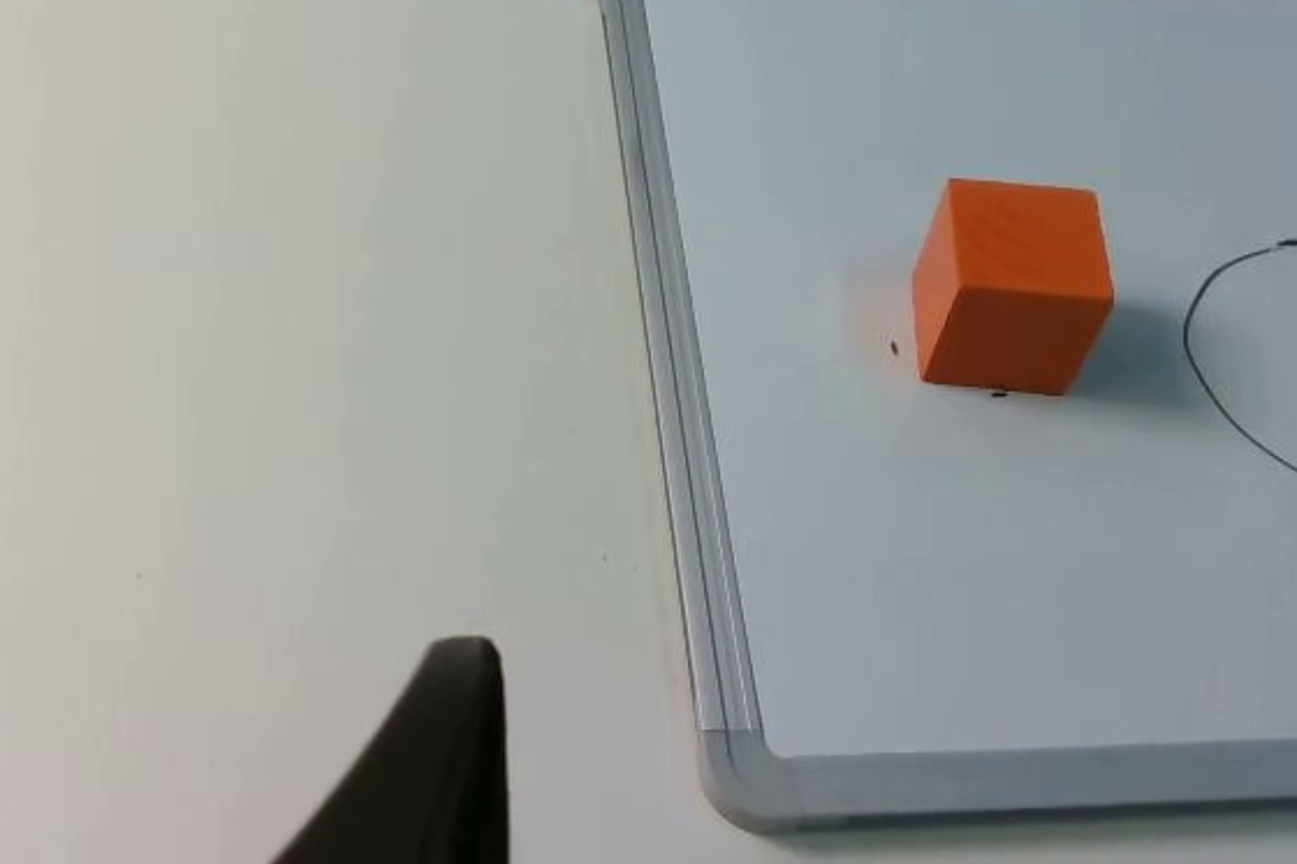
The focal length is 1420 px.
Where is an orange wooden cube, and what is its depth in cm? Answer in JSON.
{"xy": [1013, 286], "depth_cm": 43.9}
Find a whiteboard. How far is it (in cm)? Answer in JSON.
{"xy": [976, 573], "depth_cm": 43.7}
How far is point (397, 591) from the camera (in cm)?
42.3
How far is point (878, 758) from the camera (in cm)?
39.6
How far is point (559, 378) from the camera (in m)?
0.480
